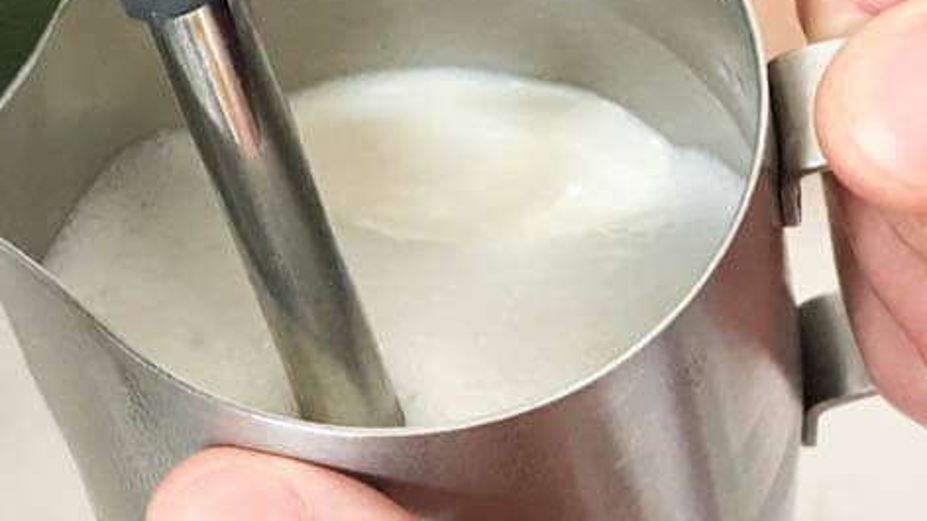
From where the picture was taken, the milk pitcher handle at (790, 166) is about 42 cm away.
